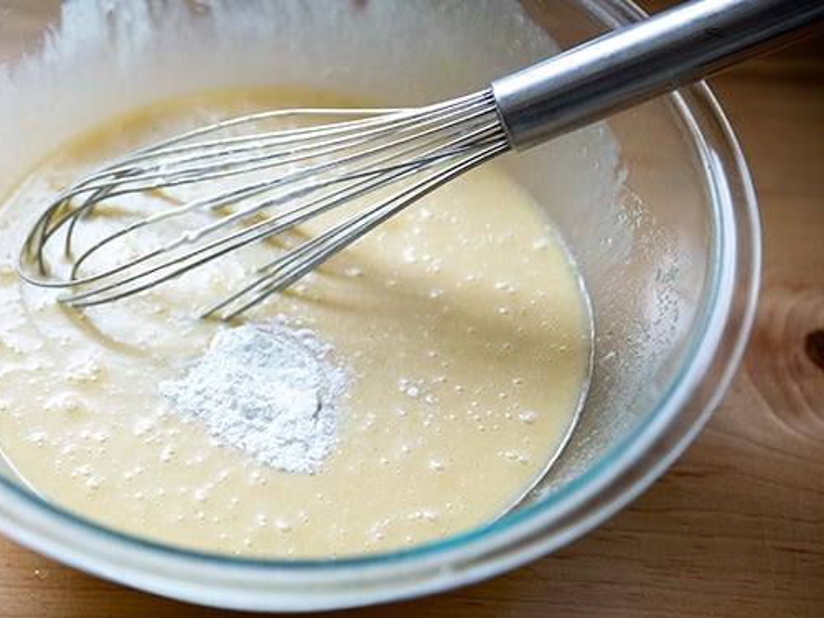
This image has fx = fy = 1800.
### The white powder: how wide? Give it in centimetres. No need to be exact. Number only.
4

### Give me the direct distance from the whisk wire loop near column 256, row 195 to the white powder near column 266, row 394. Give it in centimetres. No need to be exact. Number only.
6

